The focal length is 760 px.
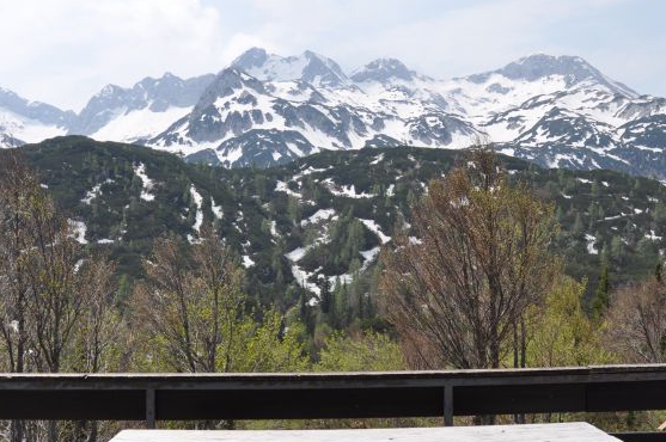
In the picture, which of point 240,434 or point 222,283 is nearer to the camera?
point 240,434

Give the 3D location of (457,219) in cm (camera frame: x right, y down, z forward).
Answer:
(389, -8, 2397)

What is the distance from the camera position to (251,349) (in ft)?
117

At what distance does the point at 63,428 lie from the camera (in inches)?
1121

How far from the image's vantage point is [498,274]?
24299 millimetres

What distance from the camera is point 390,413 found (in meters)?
4.53

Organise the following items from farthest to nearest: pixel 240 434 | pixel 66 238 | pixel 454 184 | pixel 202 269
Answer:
pixel 202 269, pixel 66 238, pixel 454 184, pixel 240 434

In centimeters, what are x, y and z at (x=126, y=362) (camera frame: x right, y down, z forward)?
(-950, 647, 3471)

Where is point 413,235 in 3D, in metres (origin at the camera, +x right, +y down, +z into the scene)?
(3.00, 0.54, 28.70)

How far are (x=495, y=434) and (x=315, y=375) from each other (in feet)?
3.51

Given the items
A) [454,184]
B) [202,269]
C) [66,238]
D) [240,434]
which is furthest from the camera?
[202,269]

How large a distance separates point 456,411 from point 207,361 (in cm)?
3148

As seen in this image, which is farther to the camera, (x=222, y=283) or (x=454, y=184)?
(x=222, y=283)

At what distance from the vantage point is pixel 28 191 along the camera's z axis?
2753cm

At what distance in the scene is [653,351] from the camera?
5860 cm

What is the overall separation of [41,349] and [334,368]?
58.3ft

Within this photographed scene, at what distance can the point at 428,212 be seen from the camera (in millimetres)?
25746

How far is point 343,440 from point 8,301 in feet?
88.8

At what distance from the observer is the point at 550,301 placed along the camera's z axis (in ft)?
145

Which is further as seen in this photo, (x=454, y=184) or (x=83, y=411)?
(x=454, y=184)

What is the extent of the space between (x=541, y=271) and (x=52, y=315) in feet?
59.7

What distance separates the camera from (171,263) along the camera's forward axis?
35569 mm

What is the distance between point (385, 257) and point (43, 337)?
13.9 metres
